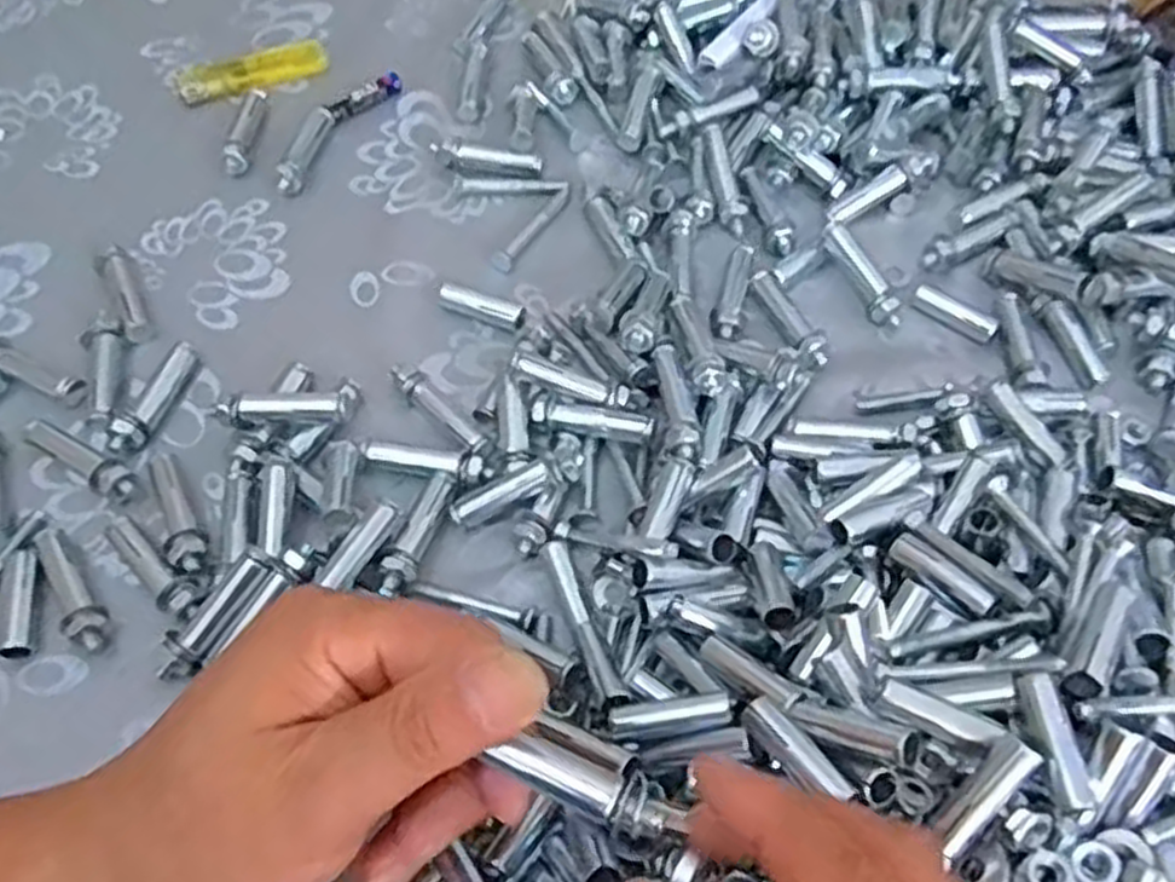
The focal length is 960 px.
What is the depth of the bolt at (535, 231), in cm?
45.0
